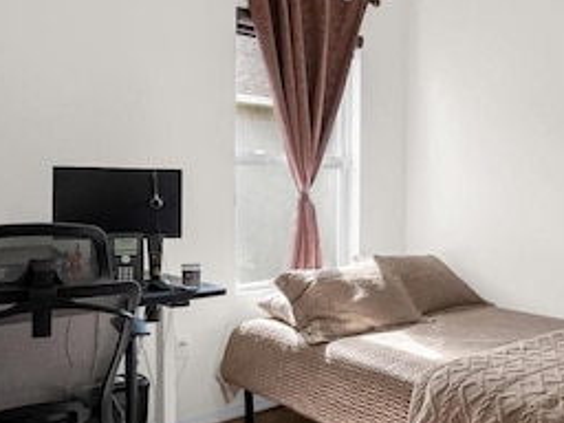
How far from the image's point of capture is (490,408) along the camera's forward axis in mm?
2099

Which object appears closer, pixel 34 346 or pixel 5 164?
pixel 34 346

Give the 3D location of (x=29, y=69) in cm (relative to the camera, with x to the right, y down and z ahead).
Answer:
(-108, -63, 305)

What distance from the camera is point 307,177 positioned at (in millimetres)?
3831

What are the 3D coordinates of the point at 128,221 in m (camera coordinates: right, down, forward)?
(-0.66, 0.04, 3.04)

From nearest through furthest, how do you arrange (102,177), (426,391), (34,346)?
(34,346) < (426,391) < (102,177)

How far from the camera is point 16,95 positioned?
3.02m

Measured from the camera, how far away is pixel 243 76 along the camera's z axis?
12.4 ft

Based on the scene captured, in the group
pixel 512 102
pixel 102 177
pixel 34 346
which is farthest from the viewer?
pixel 512 102

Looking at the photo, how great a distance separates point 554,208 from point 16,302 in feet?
9.20

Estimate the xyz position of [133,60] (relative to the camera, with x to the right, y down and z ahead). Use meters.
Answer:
(-0.70, -0.74, 3.31)

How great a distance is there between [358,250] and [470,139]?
3.32 ft

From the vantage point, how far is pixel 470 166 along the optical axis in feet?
13.1

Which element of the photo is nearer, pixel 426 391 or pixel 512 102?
pixel 426 391

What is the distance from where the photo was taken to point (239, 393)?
369 cm

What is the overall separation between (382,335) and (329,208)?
130 centimetres

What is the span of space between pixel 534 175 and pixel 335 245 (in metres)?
1.34

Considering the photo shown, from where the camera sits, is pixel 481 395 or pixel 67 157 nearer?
pixel 481 395

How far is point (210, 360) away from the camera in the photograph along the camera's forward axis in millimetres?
3624

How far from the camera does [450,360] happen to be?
2623mm

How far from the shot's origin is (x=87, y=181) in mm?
2975

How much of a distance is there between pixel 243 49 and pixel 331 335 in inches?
67.2

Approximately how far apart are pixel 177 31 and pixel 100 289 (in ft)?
6.20
